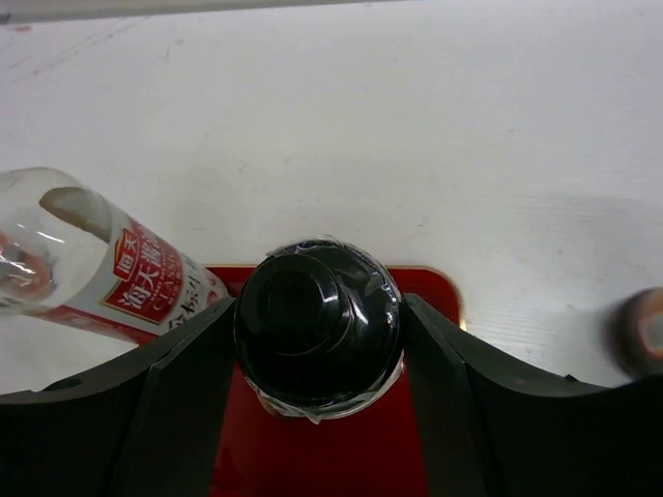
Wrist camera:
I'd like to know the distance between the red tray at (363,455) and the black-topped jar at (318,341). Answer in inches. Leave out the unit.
7.5

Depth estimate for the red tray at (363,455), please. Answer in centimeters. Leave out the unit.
26.7

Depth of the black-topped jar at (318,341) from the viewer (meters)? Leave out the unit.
0.114

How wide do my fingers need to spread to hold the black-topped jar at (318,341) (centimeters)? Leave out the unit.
5.1

